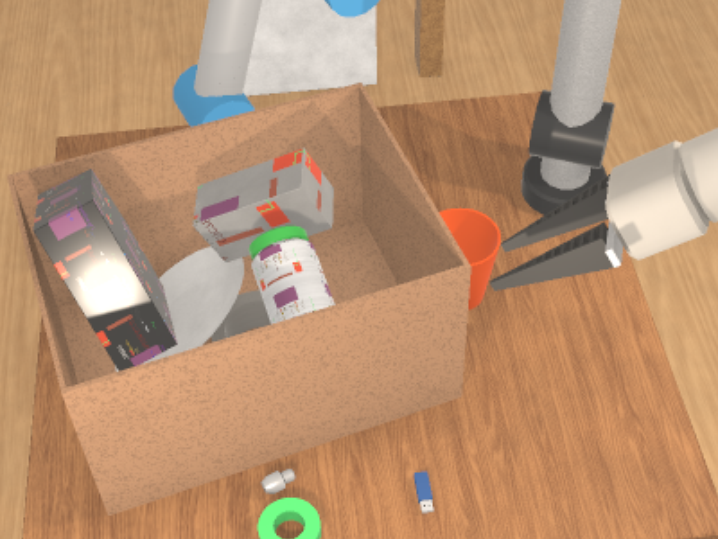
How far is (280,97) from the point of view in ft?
9.03

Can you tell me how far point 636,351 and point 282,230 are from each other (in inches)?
17.38

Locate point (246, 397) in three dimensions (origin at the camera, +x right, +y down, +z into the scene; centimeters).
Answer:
(-11.1, 12.6, 112.9)

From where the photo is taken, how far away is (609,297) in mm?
1363

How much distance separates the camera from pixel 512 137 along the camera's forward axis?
5.093ft

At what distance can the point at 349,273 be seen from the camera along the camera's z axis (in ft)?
4.57

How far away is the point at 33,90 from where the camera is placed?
2.79 metres

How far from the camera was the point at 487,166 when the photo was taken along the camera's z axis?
1.52 metres

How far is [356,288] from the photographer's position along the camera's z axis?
137.9cm

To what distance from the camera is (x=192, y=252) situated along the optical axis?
1386 mm

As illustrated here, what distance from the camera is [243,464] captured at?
3.973ft

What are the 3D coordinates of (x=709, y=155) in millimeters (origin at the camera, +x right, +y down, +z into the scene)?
(257, -83, 834)

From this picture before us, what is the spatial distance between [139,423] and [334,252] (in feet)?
1.33

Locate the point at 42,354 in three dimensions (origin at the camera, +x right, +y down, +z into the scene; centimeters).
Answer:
(-36.7, 9.9, 132.8)
